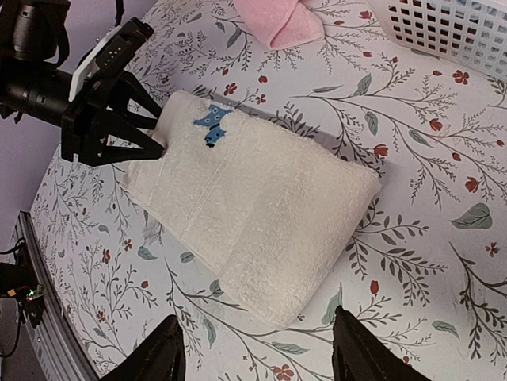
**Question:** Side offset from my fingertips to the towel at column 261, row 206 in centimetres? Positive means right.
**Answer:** 0.4

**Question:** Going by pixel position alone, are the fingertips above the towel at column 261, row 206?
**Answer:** no

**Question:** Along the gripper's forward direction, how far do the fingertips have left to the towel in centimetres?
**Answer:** 11.6

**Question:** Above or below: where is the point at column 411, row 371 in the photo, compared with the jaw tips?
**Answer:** below

